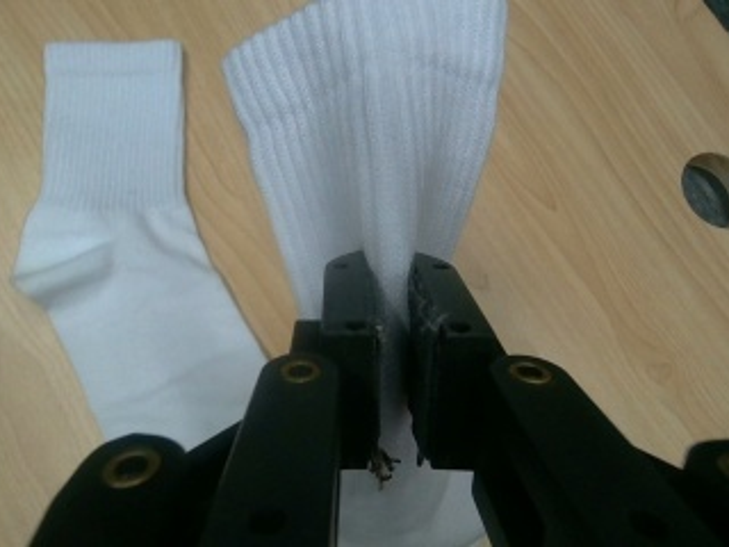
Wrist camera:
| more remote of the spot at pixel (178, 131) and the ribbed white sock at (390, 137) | The spot at pixel (178, 131). |
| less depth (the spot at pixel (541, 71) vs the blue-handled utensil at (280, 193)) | Blue-handled utensil not visible. |
